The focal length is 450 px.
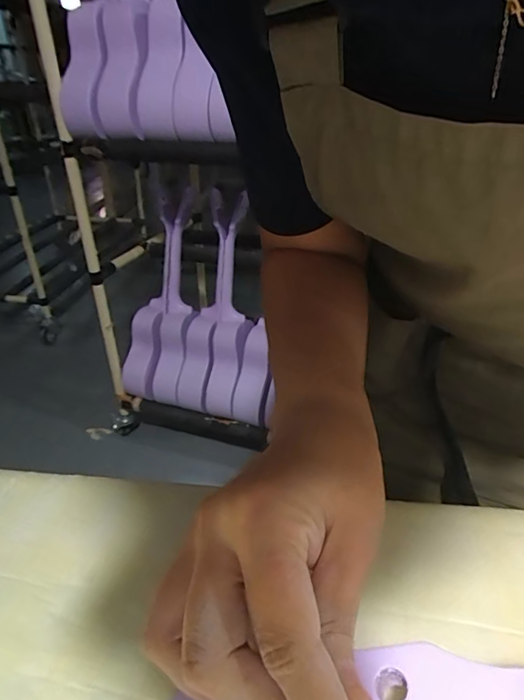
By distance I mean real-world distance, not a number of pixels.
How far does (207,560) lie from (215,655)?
0.028 metres

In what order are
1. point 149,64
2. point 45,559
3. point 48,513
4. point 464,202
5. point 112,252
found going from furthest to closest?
1. point 112,252
2. point 149,64
3. point 48,513
4. point 45,559
5. point 464,202

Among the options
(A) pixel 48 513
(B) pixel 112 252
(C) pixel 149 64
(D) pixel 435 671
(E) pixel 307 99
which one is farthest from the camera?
(B) pixel 112 252

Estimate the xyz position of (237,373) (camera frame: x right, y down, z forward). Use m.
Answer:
(-0.063, 0.062, 1.159)

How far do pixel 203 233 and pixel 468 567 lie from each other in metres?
1.401

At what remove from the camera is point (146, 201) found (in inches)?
90.31

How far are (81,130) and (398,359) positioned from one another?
32.14 inches

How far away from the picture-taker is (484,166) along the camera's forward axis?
0.542 feet

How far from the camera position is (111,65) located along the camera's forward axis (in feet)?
2.650

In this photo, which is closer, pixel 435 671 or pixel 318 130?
pixel 435 671

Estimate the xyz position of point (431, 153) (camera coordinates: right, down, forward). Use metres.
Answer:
(0.066, -0.076, 0.175)

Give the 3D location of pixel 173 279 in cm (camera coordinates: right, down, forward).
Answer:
(-23.7, -18.8, 120.5)

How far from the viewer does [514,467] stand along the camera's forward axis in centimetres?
39.6

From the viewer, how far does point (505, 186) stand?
16.6 centimetres

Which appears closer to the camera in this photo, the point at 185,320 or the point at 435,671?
the point at 435,671

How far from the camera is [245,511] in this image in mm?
145

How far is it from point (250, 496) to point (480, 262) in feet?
0.459

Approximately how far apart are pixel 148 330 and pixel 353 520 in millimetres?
1103

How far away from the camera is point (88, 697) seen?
17.6cm

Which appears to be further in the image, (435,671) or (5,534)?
(5,534)

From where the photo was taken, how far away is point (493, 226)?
17.9 centimetres

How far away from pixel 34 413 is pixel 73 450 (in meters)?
0.219

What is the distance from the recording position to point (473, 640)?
0.192 m
